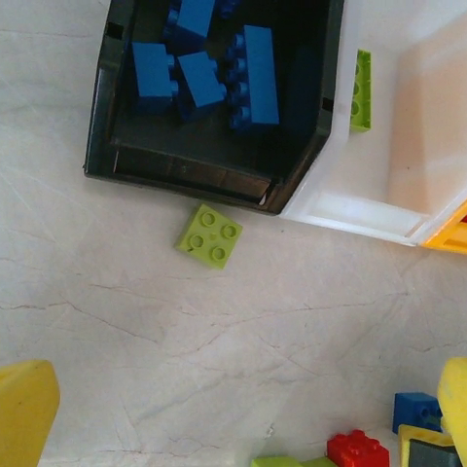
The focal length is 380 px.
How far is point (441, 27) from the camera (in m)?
0.292
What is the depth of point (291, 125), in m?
0.231
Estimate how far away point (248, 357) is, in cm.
26.6
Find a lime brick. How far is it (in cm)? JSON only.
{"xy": [209, 236], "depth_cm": 24.1}
